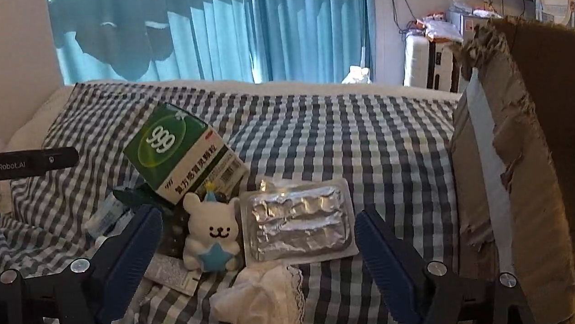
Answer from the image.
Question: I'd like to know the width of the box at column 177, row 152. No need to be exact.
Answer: 0.08 metres

